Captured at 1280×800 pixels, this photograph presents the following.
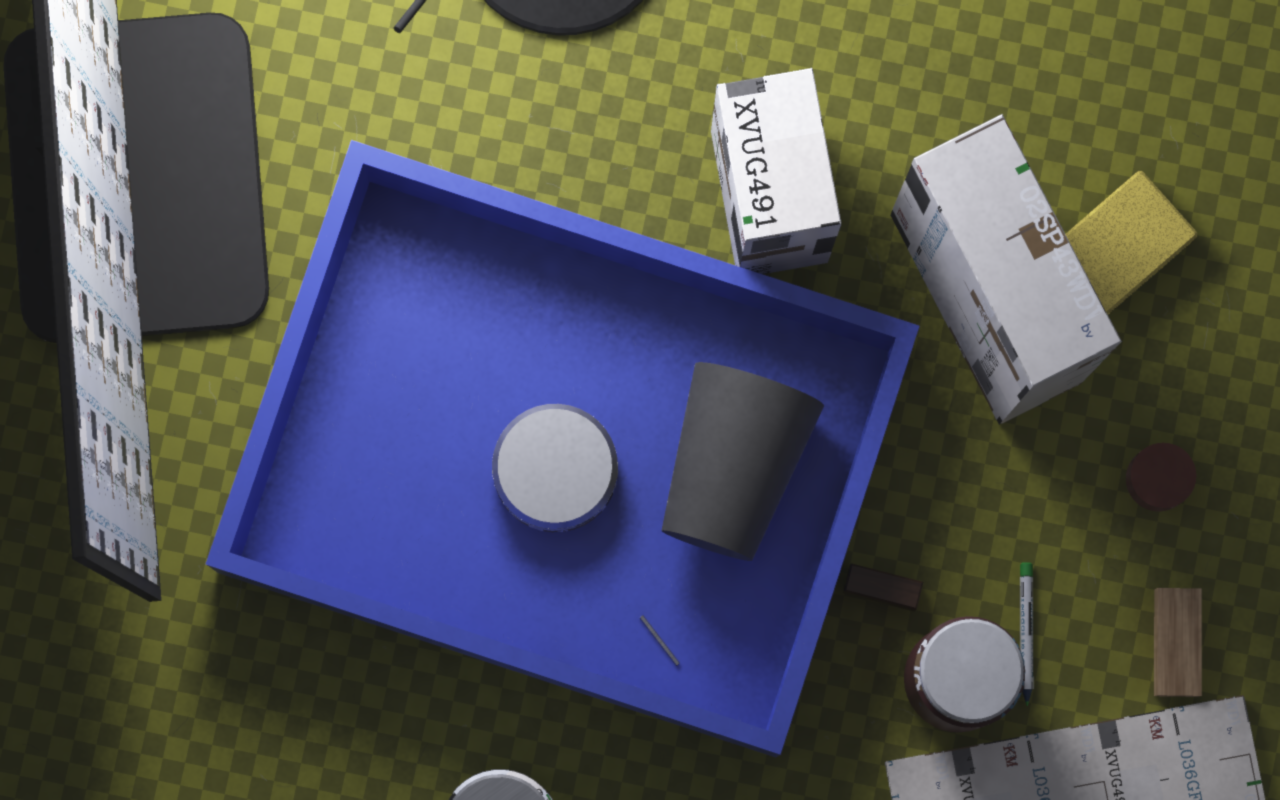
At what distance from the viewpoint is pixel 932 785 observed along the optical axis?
263.5cm

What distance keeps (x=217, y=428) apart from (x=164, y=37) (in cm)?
27.3

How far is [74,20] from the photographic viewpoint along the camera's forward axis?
2377 millimetres

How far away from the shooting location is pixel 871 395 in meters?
2.675

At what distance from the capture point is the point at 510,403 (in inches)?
105.24

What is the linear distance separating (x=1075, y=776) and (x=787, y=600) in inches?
8.95

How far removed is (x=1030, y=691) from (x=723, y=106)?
0.456 m

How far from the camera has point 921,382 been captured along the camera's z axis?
2.679m

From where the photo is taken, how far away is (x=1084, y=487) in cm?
267.1

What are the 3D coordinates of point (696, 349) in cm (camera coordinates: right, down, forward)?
(3.9, -3.5, 267.8)

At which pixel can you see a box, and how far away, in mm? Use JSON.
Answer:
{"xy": [775, 172], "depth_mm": 2528}

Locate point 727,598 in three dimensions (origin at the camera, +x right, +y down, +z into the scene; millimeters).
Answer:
(59, 135, 2658)

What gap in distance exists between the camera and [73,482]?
2219mm

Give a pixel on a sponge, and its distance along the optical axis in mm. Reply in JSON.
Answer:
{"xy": [1129, 239], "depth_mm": 2662}

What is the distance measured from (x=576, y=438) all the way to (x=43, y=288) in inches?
15.00

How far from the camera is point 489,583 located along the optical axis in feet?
8.722
